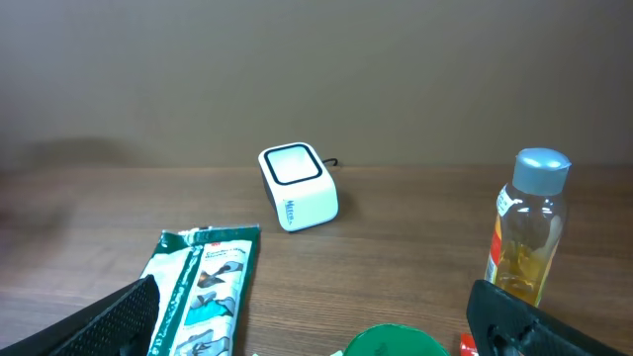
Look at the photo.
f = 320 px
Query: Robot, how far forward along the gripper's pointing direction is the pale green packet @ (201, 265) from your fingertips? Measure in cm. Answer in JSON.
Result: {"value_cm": 22.9}
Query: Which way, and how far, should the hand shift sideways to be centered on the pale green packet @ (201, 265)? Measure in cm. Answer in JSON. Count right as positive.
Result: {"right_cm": -13.4}
